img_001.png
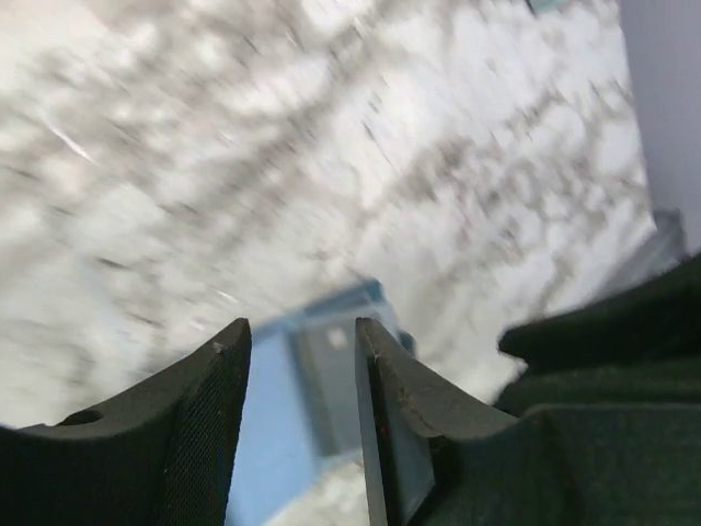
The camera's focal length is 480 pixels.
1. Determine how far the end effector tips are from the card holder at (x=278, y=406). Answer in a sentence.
The card holder at (x=278, y=406) sits 12.8 centimeters from the gripper's fingertips.
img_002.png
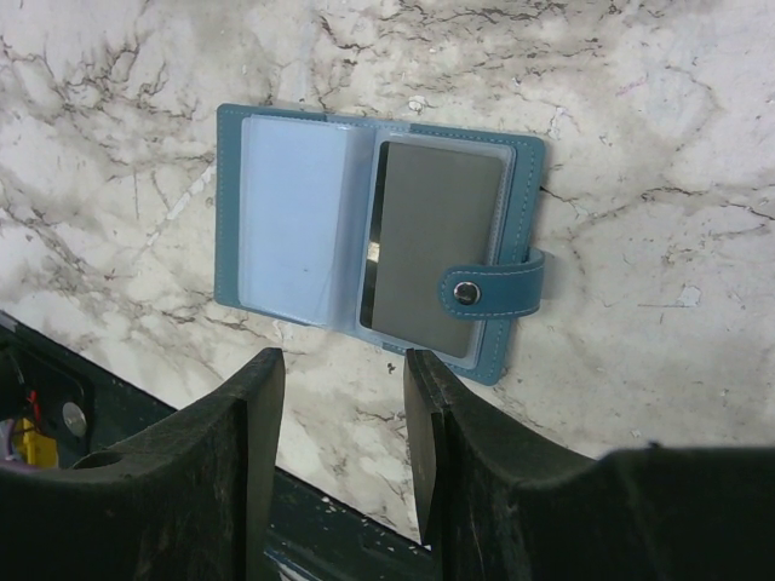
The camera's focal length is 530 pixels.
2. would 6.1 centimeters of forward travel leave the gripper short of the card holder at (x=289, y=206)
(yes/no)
Yes
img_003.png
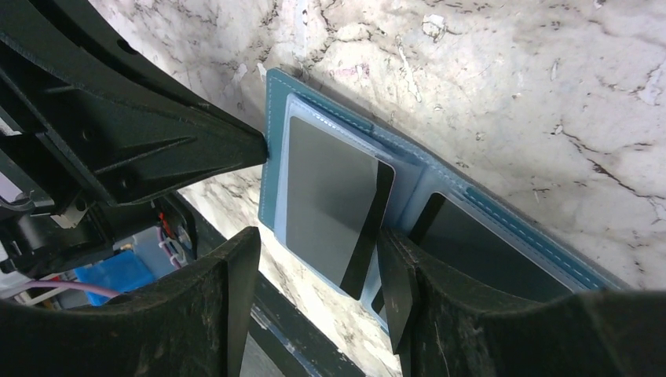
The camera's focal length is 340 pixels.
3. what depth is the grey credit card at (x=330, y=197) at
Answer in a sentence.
Relative to the camera, the grey credit card at (x=330, y=197) sits at a depth of 15.6 centimeters.
